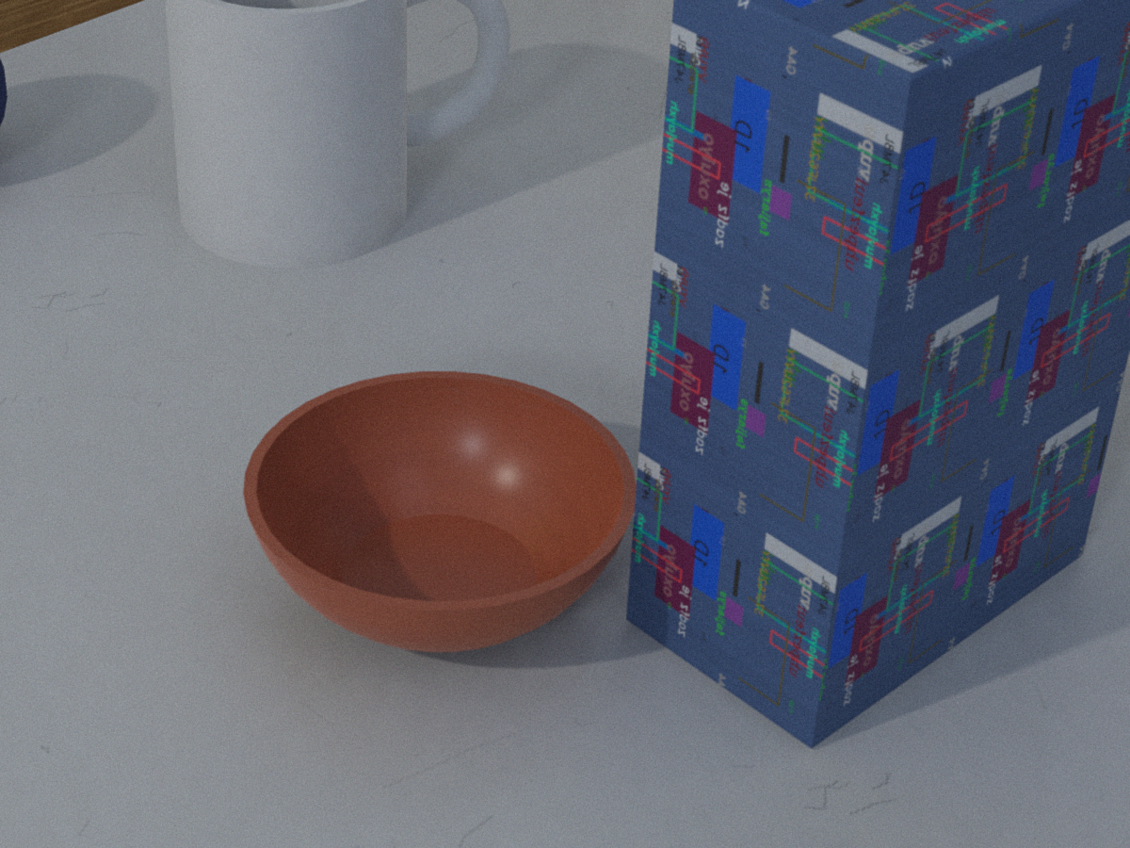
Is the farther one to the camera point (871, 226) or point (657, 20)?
point (657, 20)

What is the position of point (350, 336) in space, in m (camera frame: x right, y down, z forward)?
(-0.060, -0.024, 0.620)

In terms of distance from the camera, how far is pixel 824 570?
465 millimetres

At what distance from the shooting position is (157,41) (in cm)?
76.4

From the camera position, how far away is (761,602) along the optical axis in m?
0.48

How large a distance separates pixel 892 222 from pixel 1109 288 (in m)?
0.10

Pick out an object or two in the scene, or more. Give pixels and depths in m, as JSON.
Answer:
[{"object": "bowl", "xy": [439, 506], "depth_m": 0.550}]

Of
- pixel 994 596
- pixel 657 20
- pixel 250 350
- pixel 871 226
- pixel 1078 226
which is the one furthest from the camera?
pixel 657 20

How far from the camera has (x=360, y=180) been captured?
640 millimetres

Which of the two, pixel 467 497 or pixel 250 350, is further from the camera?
pixel 250 350

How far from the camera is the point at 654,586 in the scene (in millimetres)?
512

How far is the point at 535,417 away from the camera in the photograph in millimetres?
547

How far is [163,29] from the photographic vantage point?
77.1 cm

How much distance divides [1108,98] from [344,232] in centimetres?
26.3

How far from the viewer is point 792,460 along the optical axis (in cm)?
45.9

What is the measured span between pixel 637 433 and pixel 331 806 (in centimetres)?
15.6

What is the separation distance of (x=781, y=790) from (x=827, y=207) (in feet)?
0.44

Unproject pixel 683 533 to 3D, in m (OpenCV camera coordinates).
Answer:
(0.027, 0.025, 0.496)
